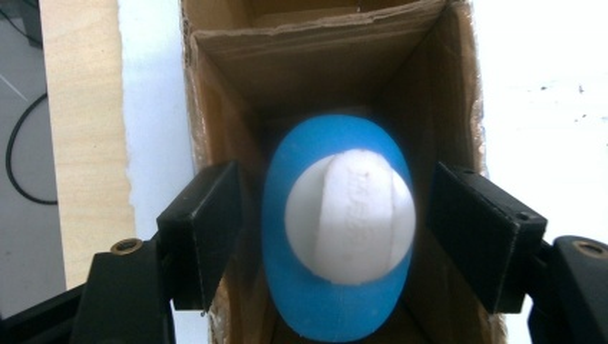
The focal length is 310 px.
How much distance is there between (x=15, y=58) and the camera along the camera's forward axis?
100.4 centimetres

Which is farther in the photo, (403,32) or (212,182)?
(403,32)

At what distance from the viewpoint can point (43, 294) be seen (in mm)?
973

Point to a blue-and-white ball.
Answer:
[337,230]

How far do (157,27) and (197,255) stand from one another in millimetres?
285

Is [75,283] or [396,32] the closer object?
[396,32]

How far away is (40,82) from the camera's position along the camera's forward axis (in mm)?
995

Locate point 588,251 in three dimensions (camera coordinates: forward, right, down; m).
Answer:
(0.060, 0.056, 0.016)

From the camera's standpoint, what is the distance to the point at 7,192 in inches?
38.84

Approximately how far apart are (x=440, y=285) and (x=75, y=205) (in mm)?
322

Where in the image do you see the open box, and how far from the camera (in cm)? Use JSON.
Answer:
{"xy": [316, 65], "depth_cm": 14.4}

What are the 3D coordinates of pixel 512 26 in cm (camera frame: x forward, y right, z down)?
(27.1, 18.3, -12.8)

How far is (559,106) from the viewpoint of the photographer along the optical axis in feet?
0.875

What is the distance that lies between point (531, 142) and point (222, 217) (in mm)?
285

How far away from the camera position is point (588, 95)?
266mm

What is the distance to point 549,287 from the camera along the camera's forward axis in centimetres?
6.1

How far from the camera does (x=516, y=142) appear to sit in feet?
0.874

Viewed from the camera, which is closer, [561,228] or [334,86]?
[334,86]
